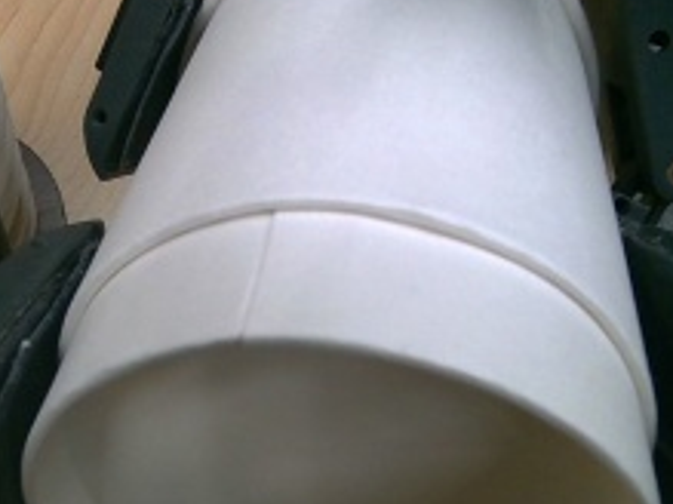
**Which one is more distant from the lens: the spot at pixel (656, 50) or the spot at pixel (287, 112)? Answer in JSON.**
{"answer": "spot at pixel (656, 50)"}

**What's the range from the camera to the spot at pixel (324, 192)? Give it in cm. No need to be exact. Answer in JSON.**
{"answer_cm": 6}

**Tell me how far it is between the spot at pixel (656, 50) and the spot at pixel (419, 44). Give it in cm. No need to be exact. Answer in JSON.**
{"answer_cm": 6}

